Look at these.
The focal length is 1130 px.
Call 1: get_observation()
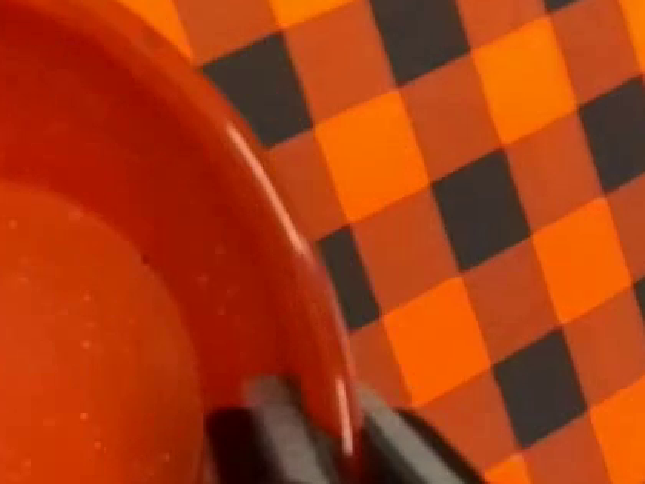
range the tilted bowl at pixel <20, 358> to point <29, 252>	2.0 centimeters
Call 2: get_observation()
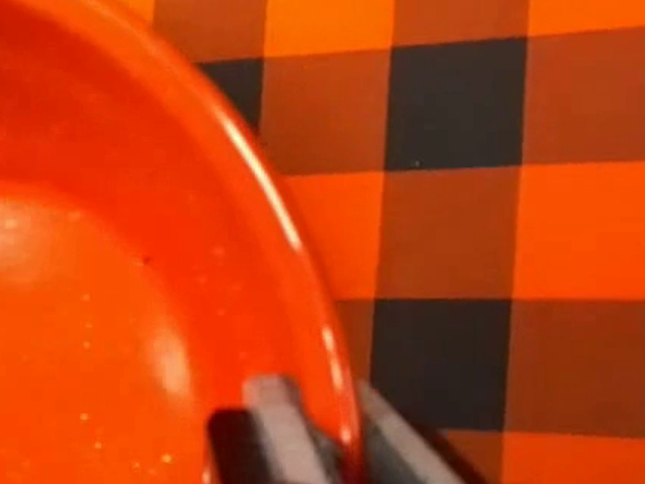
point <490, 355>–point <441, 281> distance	2.7 centimeters
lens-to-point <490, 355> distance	35.4 centimeters
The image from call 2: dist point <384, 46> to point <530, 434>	12.8 centimeters
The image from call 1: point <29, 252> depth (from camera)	20.6 centimeters
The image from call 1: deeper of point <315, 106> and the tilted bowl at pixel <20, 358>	point <315, 106>
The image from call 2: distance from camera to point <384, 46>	37.4 centimeters
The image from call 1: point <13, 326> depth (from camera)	20.7 centimeters
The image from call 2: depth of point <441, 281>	36.0 centimeters
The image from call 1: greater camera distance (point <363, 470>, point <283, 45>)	point <283, 45>
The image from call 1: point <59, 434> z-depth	20.6 centimeters
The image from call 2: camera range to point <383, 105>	37.1 centimeters
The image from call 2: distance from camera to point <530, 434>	34.9 centimeters
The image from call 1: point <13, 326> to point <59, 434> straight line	2.2 centimeters
